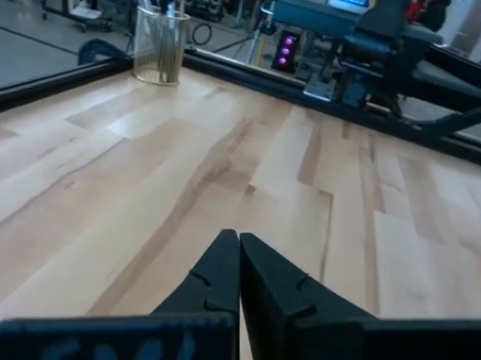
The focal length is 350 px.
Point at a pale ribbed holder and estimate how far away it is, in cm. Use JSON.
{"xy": [161, 30], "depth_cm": 51.4}
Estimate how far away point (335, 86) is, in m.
0.61
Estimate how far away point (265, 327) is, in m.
0.07
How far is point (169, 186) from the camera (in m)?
0.32
